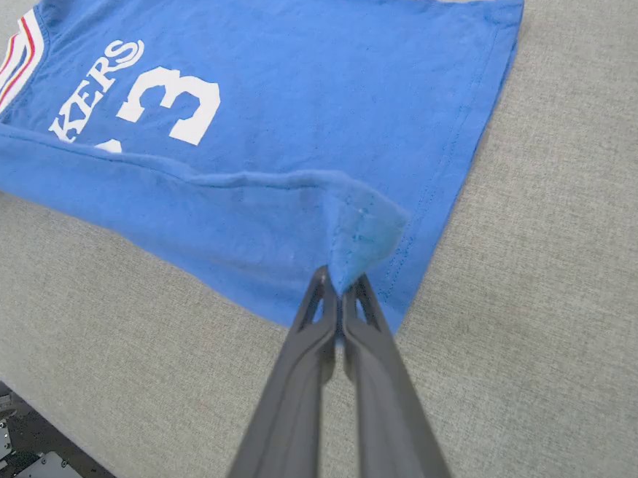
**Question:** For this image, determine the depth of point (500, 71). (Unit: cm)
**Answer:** 22.7 cm

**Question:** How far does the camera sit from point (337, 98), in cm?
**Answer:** 25.4 cm

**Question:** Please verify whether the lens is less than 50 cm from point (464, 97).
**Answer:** Yes

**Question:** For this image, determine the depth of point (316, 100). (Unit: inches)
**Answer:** 10.2 in

